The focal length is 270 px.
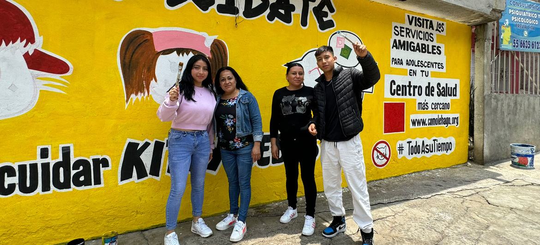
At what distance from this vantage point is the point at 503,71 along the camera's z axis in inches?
237

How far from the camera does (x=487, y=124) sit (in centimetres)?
544

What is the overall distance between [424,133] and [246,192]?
12.6 ft

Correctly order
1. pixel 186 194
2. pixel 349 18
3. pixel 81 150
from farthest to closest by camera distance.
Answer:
1. pixel 349 18
2. pixel 186 194
3. pixel 81 150

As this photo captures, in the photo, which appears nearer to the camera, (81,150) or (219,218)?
(81,150)

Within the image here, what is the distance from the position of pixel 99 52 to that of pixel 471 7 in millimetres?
5832

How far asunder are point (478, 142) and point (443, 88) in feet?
4.99

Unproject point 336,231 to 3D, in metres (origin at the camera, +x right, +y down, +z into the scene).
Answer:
(0.65, 1.07, 2.63)

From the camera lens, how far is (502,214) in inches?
124

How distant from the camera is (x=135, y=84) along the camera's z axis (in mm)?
2766

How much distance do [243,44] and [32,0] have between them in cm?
202

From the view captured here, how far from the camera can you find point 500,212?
3.19 meters

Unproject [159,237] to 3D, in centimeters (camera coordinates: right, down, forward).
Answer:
(-111, 116, 270)

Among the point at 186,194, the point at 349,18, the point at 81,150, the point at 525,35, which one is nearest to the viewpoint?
the point at 81,150

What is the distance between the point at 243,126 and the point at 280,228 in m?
1.16

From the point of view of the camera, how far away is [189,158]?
2488 millimetres

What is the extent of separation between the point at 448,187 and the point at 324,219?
2.41 metres

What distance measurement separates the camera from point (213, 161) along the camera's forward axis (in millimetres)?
3152

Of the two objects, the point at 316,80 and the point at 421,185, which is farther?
the point at 421,185

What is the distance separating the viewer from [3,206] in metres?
2.32

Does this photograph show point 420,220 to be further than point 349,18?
No

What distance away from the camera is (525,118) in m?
6.19

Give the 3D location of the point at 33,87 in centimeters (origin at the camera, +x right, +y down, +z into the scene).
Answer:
(-212, -32, 239)
